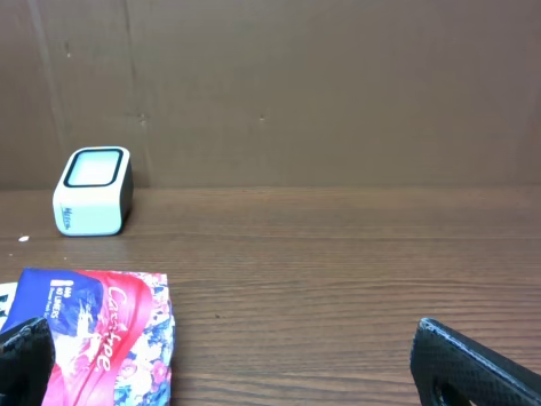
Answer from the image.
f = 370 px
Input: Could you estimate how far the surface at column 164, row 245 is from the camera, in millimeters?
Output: 469 millimeters.
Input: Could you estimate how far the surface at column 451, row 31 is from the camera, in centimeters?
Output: 55.9 centimeters.
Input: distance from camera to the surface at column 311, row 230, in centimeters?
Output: 51.4 centimeters.
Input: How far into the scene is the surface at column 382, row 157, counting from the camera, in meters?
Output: 0.639 meters.
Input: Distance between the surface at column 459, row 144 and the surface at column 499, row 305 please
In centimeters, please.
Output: 32.6 centimeters.
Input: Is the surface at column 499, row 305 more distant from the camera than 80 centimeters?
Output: No.
